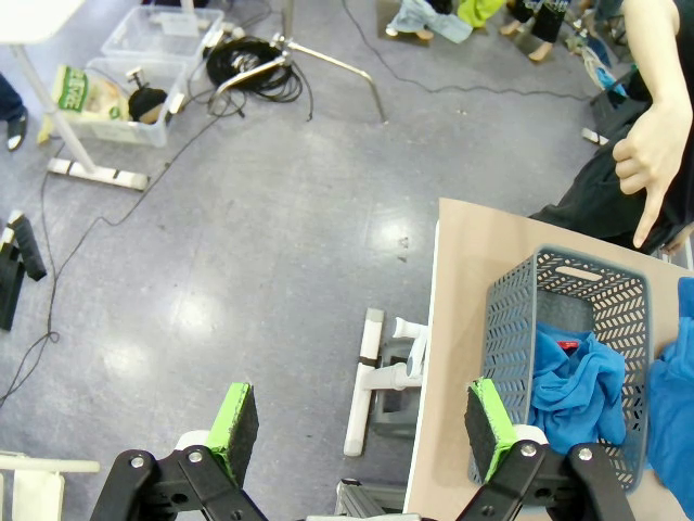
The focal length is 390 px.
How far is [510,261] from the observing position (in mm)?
543

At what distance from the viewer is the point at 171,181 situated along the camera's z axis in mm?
1401

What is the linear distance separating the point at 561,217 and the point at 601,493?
41.55 inches

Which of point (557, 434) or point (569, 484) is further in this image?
point (557, 434)

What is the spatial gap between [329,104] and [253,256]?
753mm

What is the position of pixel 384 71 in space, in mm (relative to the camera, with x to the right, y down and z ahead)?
(174, -907, 1745)

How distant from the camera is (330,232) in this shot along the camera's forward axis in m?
1.439

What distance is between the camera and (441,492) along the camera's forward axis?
0.430 meters

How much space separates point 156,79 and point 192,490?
5.890ft

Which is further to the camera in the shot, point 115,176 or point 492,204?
point 492,204

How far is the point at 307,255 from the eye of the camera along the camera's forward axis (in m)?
1.397

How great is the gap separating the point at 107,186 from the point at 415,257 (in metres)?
1.252

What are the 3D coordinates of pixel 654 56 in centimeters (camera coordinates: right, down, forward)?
(37.4, -24.8, 32.6)

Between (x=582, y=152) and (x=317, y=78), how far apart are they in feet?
4.752

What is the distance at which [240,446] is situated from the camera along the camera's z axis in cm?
11.4

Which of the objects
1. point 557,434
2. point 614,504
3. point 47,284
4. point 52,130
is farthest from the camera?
point 52,130

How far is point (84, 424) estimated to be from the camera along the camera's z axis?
3.535ft

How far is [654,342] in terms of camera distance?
0.554 meters

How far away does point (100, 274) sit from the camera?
4.100 feet

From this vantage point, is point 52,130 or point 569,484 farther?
point 52,130

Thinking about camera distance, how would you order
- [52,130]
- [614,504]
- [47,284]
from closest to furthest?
1. [614,504]
2. [47,284]
3. [52,130]

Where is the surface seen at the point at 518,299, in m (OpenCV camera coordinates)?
(0.195, 0.045, 0.422)

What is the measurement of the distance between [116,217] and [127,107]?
523 mm
